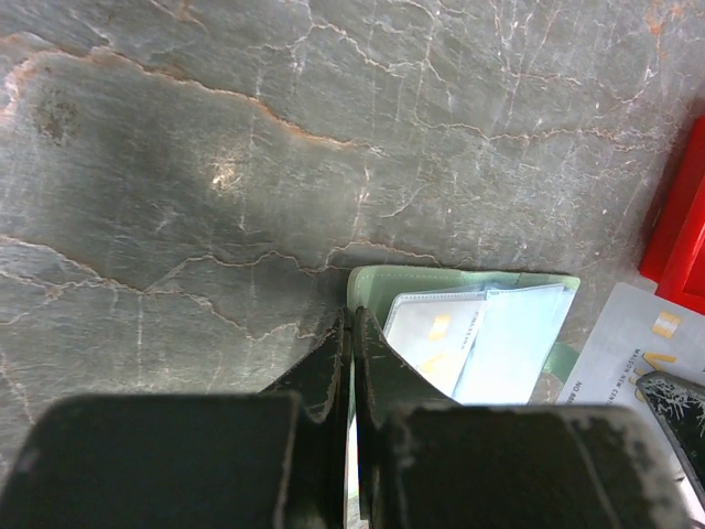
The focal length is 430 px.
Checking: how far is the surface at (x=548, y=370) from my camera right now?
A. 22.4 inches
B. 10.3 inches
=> B
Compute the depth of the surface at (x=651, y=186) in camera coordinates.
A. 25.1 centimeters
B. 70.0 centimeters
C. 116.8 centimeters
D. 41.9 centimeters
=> A
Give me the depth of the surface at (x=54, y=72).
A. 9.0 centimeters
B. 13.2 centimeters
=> A
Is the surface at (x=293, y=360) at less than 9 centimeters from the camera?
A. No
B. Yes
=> A
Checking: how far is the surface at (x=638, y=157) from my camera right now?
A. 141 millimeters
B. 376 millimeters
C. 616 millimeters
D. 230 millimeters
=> D
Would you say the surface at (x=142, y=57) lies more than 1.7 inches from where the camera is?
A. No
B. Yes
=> B
